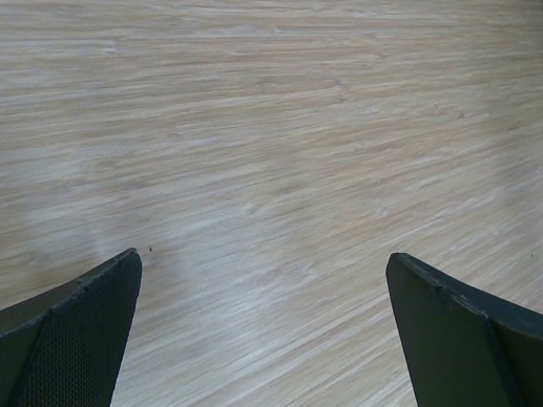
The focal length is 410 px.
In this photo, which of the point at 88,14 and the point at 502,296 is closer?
the point at 88,14

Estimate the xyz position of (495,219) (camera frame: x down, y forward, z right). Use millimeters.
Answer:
(15, 373, 205)

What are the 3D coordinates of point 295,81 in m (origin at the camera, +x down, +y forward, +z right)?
(-0.079, 0.267, 0.016)

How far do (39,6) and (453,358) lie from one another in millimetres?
220

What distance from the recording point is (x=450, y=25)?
1.205 feet

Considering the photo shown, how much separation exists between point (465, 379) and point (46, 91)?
0.199 m

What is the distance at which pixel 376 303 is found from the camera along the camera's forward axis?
284 mm

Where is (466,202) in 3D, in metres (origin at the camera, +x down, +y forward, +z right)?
(0.000, 0.352, 0.168)

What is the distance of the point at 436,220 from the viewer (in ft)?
1.076

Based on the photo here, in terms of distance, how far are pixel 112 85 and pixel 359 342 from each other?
0.215m

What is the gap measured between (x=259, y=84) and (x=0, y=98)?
135mm

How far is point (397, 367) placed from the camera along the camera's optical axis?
0.946ft

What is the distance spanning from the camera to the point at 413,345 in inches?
4.80

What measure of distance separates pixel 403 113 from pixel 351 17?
82 millimetres

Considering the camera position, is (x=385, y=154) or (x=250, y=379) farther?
(x=385, y=154)

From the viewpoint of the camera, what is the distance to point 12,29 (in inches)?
7.28

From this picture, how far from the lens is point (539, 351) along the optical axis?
0.066 meters

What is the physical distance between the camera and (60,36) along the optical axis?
0.195 metres

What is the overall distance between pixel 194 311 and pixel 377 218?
14.7cm

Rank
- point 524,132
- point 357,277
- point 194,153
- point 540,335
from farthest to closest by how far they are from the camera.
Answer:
point 524,132 → point 357,277 → point 194,153 → point 540,335

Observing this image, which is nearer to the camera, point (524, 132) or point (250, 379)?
point (250, 379)

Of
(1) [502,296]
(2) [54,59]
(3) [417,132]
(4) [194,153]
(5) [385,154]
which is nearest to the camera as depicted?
(2) [54,59]

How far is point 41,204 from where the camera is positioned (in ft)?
0.602
